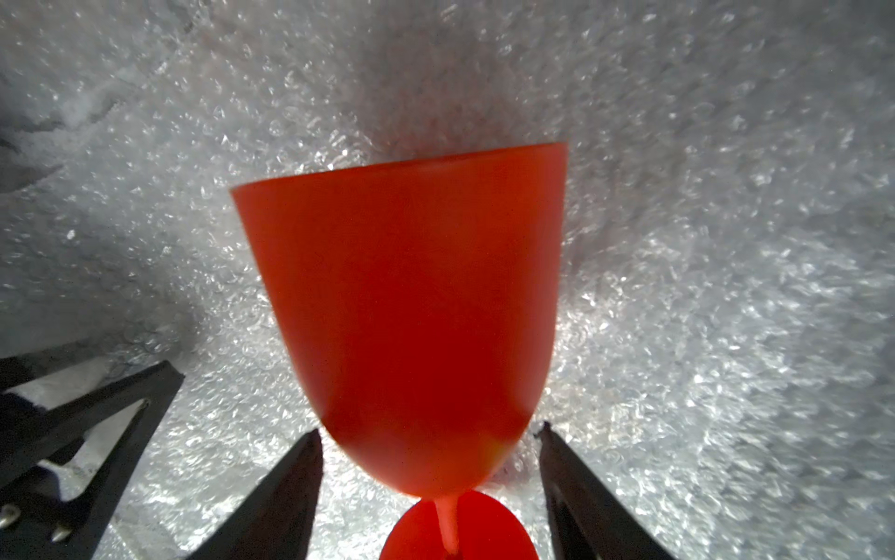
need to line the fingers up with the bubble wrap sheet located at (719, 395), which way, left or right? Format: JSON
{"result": "right"}
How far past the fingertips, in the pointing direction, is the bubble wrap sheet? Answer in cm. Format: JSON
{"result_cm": 3.7}
